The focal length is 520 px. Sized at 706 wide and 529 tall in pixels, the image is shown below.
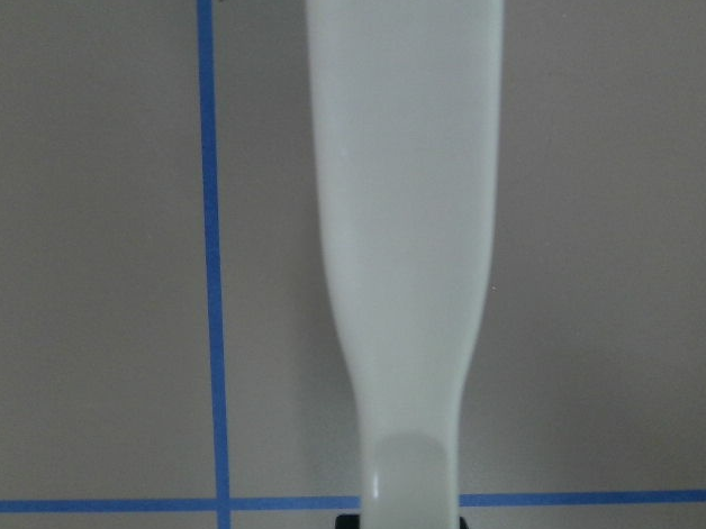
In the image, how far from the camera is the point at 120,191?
36.0 centimetres

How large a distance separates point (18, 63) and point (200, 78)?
0.122 meters

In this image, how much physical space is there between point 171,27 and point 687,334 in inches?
16.47

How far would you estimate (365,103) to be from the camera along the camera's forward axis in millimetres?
136

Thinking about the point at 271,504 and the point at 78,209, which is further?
the point at 271,504

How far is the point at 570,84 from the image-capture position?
1.142ft

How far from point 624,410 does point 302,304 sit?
24.9 cm

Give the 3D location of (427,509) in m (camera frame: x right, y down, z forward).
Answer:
(0.020, 0.064, 0.136)

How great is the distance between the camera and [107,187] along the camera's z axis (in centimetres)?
36.0

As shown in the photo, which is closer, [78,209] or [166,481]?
[78,209]

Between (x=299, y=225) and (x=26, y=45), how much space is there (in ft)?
0.711

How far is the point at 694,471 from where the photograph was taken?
0.389 metres

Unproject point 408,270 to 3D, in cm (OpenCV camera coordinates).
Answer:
(1.4, 0.1, 13.5)

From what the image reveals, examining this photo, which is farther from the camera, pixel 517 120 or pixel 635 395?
pixel 635 395

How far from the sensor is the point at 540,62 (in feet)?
1.136

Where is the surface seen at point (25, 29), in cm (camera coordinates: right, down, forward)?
(-21.8, -15.6, 34.5)

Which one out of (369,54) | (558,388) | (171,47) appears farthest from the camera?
(558,388)

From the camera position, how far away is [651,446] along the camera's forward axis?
1.267ft

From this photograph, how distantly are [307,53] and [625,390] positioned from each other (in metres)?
0.330

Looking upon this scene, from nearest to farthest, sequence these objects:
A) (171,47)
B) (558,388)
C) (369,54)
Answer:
(369,54) < (171,47) < (558,388)

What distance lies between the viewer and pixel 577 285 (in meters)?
0.369

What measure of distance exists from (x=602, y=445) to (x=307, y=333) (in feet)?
0.771

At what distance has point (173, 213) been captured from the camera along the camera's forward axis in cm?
36.2
